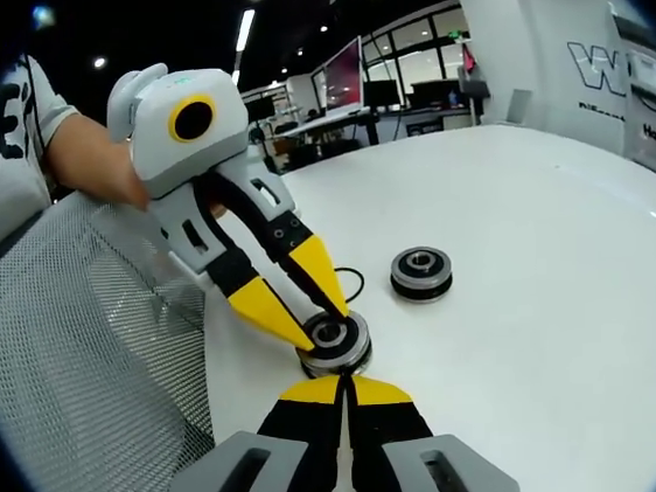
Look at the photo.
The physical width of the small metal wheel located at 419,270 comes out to 0.04 m.
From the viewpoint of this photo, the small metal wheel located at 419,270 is 0.16 m away.
